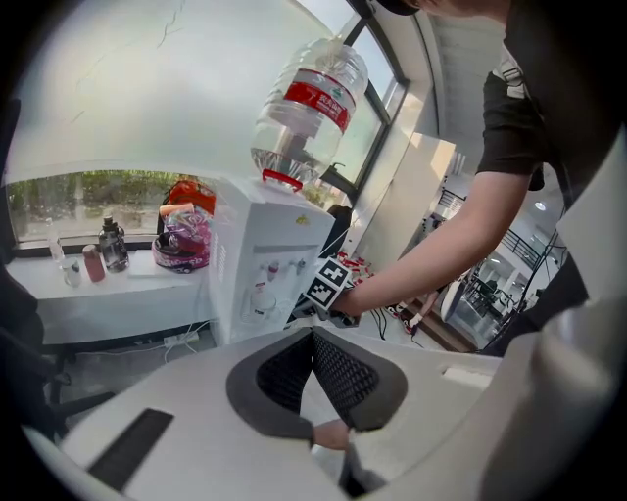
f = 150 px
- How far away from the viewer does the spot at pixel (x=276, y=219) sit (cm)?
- 32.0 cm
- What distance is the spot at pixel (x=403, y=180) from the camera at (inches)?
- 46.9 in
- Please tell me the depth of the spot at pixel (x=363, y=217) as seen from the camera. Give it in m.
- 1.469 m
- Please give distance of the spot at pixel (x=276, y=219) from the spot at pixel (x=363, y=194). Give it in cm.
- 139.4 cm
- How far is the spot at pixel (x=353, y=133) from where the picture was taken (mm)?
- 1053 mm
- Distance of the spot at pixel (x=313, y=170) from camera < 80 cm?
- Yes
